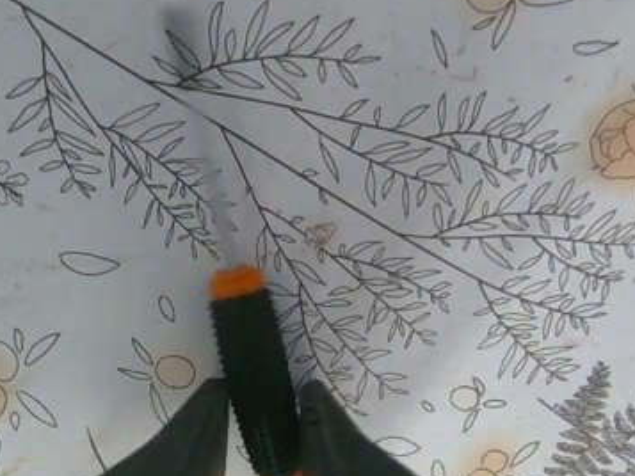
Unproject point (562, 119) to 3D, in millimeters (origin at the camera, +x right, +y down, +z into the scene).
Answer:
(48, -23, 141)

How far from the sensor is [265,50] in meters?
0.129

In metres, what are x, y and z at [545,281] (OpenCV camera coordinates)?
(0.048, 0.009, 0.149)

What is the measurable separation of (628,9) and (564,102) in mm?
20

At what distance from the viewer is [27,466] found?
5.60 inches

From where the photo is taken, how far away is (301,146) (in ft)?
0.440

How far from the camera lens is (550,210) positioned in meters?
0.145

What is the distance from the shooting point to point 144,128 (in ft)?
0.422

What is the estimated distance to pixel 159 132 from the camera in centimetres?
12.9

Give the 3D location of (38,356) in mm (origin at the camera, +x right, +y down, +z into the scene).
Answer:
(-57, 24, 136)

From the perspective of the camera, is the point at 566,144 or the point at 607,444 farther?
the point at 607,444

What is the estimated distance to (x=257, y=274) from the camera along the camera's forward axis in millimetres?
138

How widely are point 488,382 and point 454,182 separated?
0.152 feet

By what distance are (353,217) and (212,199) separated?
28 millimetres

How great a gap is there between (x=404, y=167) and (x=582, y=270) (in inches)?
1.81

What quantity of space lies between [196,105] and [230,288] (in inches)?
1.38

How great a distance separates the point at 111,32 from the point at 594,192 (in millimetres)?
99

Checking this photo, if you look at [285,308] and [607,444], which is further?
[607,444]

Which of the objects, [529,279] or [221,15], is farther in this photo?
[529,279]

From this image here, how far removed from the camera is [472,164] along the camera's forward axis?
0.459ft

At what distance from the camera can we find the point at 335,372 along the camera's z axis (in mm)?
147
